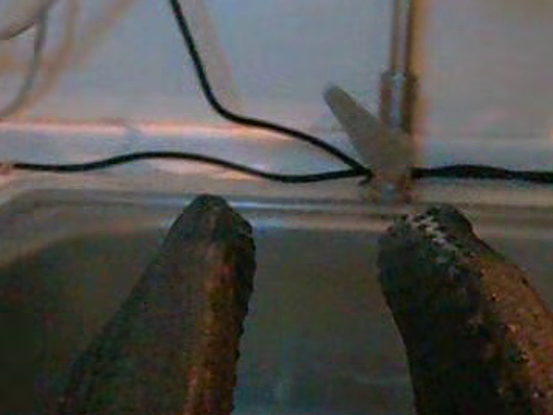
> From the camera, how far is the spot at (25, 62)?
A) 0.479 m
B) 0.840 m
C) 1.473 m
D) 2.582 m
A
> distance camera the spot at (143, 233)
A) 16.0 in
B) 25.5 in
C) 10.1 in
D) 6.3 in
A
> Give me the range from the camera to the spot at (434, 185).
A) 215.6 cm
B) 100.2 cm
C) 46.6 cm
C
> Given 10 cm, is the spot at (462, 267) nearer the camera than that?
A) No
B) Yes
B
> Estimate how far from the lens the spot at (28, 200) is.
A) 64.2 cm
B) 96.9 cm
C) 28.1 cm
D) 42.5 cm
D
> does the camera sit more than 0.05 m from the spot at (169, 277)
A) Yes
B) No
A
